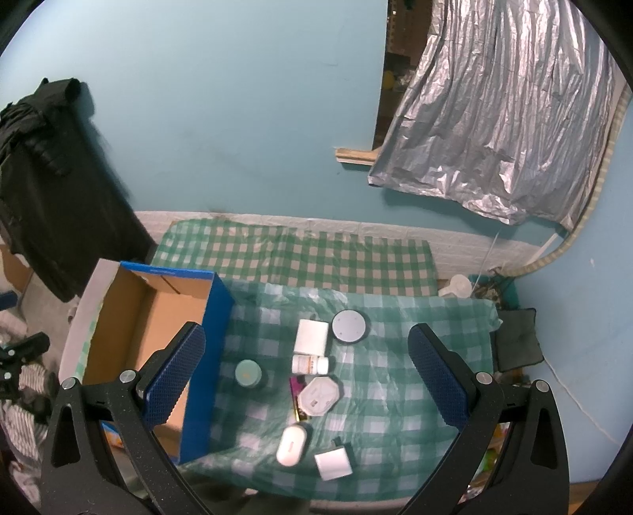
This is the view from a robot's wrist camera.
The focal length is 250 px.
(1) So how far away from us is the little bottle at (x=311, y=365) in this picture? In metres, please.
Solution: 0.357 m
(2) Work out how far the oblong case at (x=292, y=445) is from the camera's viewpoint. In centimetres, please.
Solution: 28.6 cm
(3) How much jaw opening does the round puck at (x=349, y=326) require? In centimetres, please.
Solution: 6.1 cm
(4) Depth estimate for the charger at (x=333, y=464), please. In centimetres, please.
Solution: 26.6 cm
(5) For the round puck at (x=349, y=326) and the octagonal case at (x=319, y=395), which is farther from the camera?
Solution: The round puck
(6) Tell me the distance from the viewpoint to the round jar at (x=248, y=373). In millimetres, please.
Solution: 320 mm
